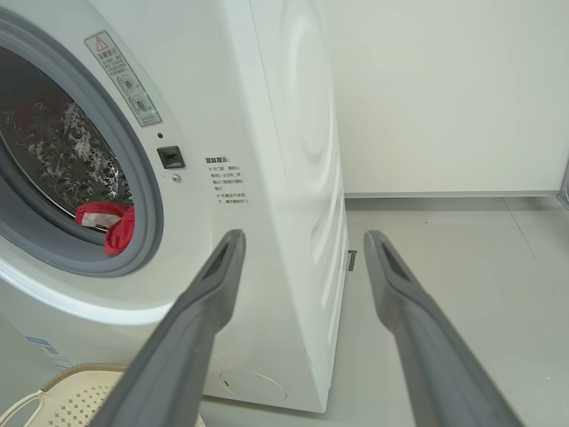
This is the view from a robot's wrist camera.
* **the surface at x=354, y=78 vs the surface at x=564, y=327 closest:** The surface at x=564, y=327
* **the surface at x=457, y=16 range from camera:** 63.4 cm
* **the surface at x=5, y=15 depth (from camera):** 24.8 cm
